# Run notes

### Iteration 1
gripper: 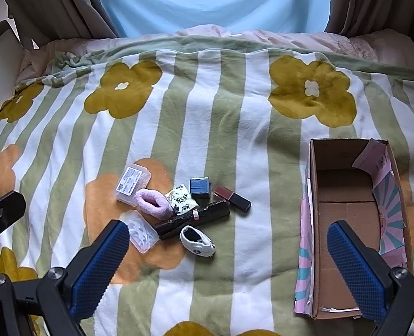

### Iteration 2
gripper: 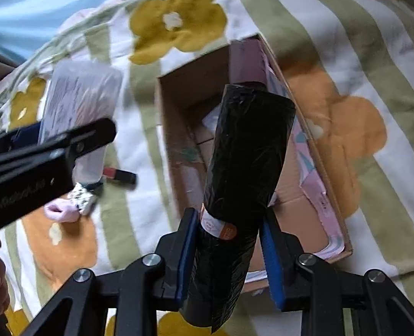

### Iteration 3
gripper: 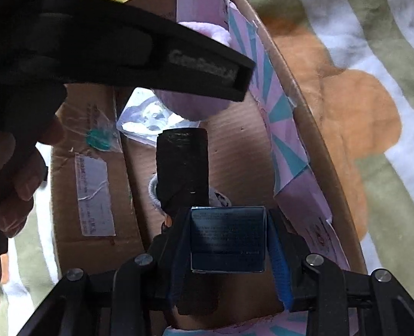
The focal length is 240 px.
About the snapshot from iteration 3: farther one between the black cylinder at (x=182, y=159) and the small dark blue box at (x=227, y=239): the black cylinder
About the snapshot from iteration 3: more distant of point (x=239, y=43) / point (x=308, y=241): point (x=239, y=43)
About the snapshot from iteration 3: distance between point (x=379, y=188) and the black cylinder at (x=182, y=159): 0.176 meters
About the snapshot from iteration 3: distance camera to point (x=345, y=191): 0.179 meters
